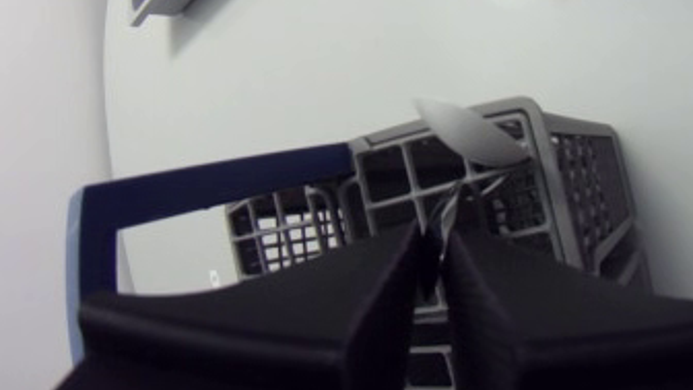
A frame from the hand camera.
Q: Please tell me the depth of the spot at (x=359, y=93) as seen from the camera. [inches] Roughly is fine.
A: 12
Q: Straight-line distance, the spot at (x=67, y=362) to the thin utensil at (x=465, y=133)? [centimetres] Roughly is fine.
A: 67
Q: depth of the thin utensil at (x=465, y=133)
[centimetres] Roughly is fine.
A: 9
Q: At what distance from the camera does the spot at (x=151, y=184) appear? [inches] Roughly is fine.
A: 4
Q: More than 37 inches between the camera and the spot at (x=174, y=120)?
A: No.
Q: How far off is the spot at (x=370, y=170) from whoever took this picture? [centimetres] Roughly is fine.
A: 14
